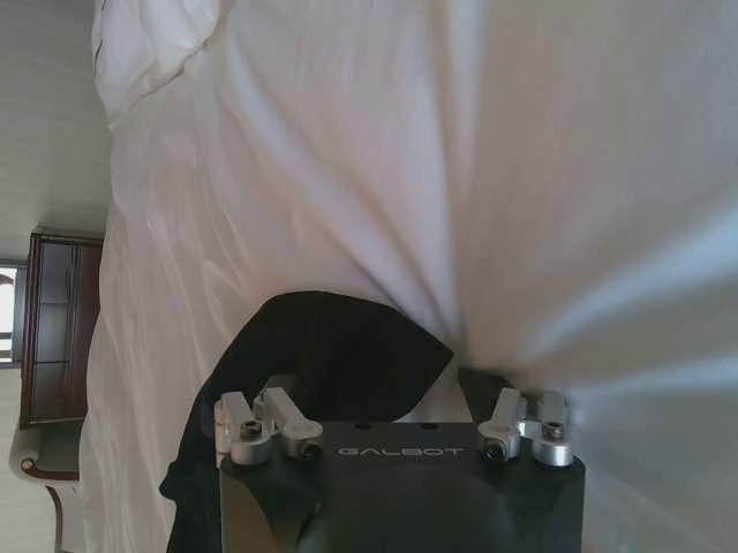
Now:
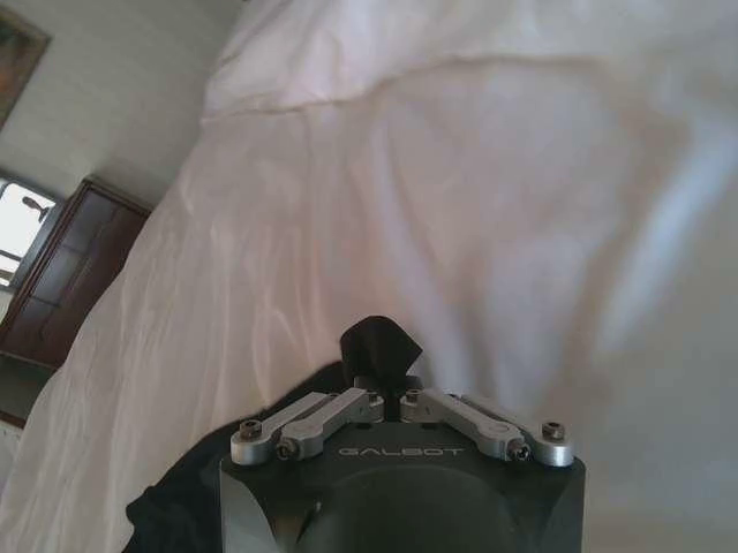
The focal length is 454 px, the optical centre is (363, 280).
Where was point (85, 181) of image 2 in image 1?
[34, 235]
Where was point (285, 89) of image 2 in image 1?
[157, 54]
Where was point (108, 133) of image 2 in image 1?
[35, 179]
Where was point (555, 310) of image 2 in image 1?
[405, 134]
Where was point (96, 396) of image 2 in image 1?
[117, 418]
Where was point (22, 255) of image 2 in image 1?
[11, 329]
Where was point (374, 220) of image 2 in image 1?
[254, 136]
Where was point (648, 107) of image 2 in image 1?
out of view
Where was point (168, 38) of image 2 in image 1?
[47, 59]
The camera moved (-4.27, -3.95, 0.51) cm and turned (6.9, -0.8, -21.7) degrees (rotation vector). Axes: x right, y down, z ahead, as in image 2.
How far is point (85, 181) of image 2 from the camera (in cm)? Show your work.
In image 1: (34, 235)
Lens distortion: small
Without the rotation = (34, 235) rotated by (-6.9, 0.8, 21.7) degrees = (79, 175)
Disparity in x = 79 - 85 = -6 px, too small to triangulate
Estimated depth ~ 254.2 cm
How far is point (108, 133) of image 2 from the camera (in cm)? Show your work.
In image 1: (35, 179)
Lens distortion: small
Without the rotation = (35, 179) rotated by (-6.9, 0.8, 21.7) degrees = (103, 127)
Disparity in y = 127 - 133 = -6 px, too small to triangulate
Estimated depth ~ 291.0 cm
